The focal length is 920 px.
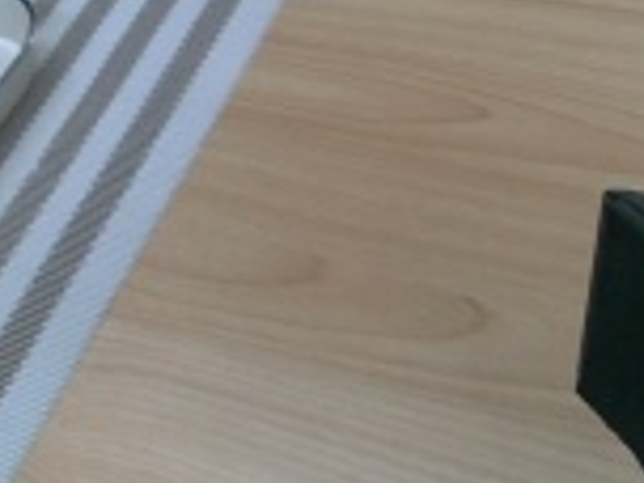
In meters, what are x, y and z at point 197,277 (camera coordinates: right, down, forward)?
(-0.034, 0.010, 0.244)

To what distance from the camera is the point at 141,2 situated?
313 mm

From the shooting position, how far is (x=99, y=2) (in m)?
0.317

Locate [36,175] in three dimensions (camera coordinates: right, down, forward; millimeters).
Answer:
(-88, -20, 273)

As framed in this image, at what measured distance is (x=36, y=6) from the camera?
321mm

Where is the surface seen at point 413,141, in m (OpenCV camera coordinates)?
(0.024, -0.028, 0.260)

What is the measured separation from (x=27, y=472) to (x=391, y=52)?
159mm

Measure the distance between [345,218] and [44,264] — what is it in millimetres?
85

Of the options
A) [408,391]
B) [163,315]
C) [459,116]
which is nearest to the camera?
[408,391]

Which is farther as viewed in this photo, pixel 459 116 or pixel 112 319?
pixel 459 116

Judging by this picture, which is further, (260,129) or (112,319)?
(260,129)

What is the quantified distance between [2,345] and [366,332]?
9.6 cm

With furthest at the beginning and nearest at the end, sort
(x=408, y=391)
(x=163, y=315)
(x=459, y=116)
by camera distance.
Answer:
(x=459, y=116), (x=163, y=315), (x=408, y=391)

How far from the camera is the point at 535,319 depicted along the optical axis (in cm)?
22.5

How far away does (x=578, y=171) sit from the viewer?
0.248m

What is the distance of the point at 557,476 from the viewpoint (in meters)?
0.203

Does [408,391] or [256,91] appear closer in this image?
[408,391]

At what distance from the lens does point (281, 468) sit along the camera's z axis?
0.693 feet

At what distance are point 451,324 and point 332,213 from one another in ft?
0.148

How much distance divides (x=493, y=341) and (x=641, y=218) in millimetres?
132

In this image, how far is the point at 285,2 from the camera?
0.302 meters

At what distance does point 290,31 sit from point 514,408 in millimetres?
141

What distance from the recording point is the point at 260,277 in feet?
0.791
